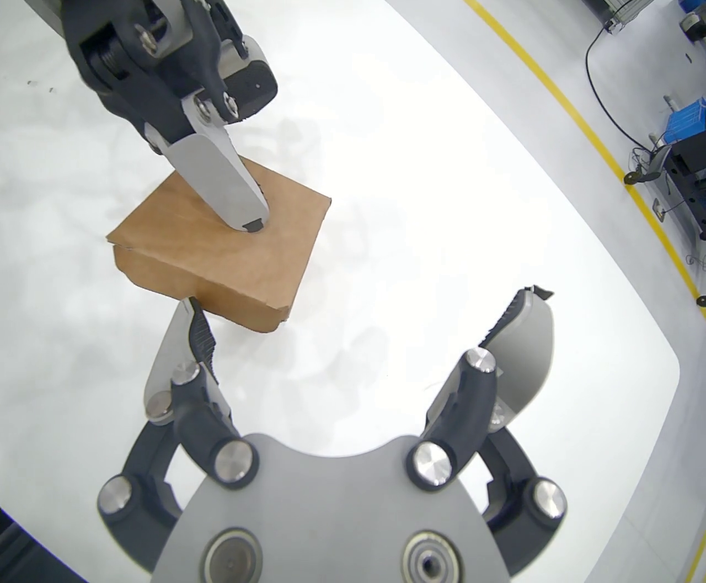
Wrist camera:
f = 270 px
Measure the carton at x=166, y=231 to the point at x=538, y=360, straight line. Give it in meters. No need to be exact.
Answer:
approximately 0.15 metres
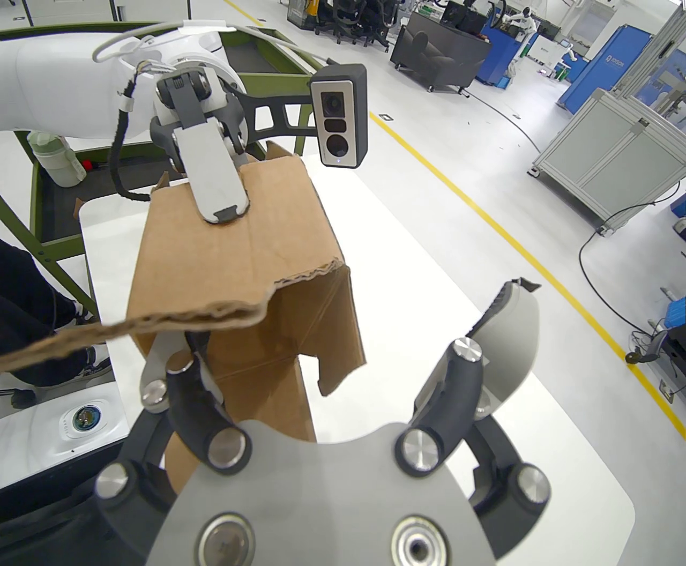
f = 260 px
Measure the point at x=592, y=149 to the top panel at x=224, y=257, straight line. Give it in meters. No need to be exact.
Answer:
approximately 3.51 metres
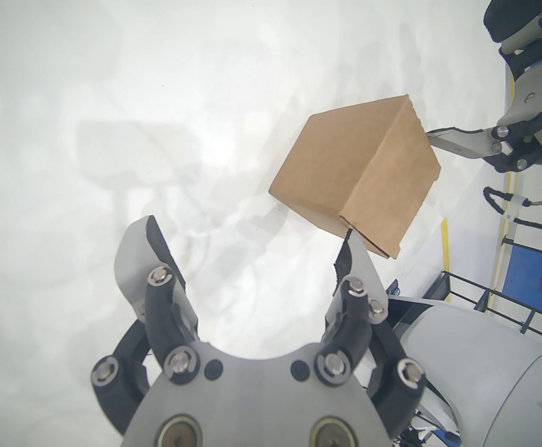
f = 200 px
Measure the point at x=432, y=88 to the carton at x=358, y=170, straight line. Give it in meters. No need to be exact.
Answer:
approximately 0.26 metres
